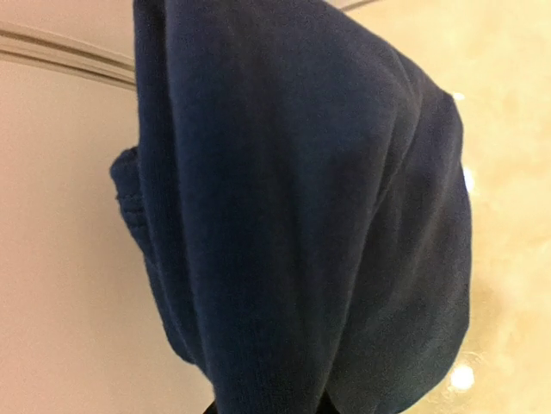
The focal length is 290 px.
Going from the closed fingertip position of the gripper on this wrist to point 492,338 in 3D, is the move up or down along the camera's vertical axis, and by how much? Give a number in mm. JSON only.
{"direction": "down", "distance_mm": 56}

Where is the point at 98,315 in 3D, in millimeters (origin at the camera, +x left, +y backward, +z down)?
(194, -269, 125)

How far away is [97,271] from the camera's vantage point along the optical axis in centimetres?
28.2

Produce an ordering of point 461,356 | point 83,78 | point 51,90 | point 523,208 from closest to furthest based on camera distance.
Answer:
point 523,208
point 461,356
point 51,90
point 83,78

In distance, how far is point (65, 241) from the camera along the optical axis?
0.256 meters

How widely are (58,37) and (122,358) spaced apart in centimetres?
37.3

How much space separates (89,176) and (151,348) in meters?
0.222

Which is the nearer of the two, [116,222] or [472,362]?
[472,362]

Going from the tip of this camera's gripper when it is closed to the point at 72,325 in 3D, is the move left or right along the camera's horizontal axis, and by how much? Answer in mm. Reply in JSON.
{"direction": "left", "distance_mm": 212}

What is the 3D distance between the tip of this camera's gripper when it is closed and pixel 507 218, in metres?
0.196

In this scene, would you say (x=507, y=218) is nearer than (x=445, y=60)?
Yes

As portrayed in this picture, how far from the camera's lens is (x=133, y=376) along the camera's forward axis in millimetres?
282

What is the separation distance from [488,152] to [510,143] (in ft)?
0.068

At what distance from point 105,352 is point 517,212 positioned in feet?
1.368

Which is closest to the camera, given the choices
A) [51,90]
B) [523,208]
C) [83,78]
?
[523,208]

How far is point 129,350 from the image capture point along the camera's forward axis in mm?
289

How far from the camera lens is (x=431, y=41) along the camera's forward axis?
0.645 ft

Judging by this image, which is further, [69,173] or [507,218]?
[69,173]

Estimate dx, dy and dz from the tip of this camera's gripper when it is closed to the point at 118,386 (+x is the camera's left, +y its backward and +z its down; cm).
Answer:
(18.0, -16.9, 16.1)

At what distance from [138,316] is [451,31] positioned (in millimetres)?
441

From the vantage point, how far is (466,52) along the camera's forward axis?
0.182m

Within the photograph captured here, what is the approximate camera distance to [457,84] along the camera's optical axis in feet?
0.619

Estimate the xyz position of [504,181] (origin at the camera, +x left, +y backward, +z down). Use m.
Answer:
(-0.173, -0.173, -0.016)

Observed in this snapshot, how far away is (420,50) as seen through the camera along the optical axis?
20.2 cm

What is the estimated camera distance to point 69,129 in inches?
10.80

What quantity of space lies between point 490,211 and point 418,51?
14.2cm

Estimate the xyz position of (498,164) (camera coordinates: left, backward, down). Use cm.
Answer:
(-17.0, -17.5, -2.9)
